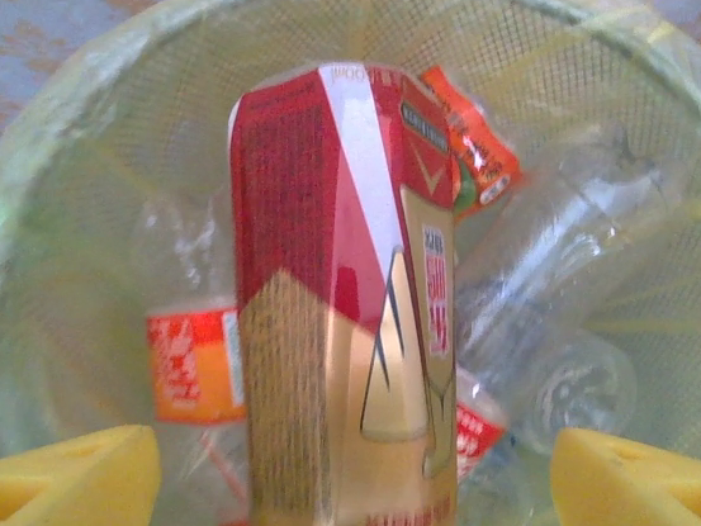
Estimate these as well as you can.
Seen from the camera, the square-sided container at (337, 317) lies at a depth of 5 in.
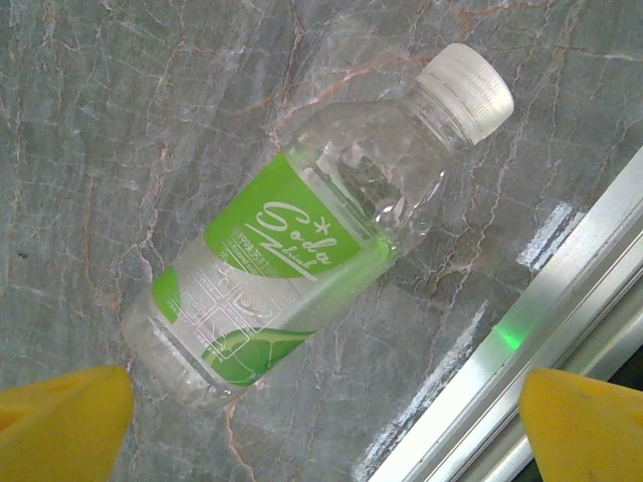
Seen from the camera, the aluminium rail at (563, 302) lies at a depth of 7 in.
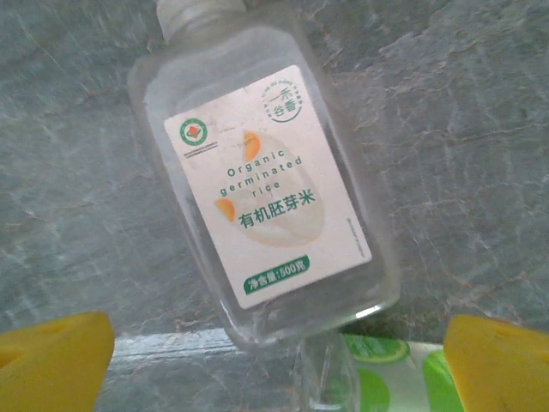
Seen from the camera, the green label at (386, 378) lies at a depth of 6 in.
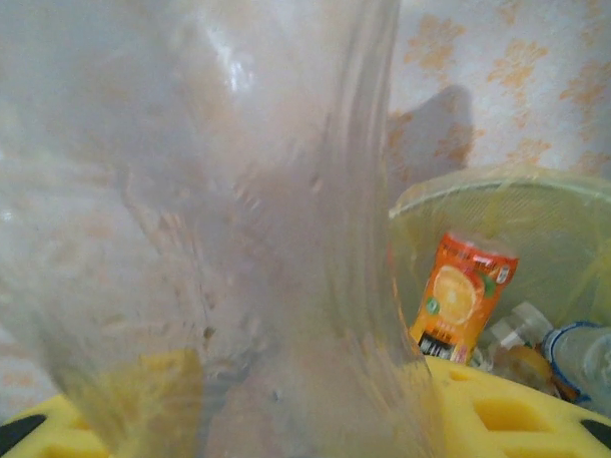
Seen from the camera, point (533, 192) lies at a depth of 12 in.
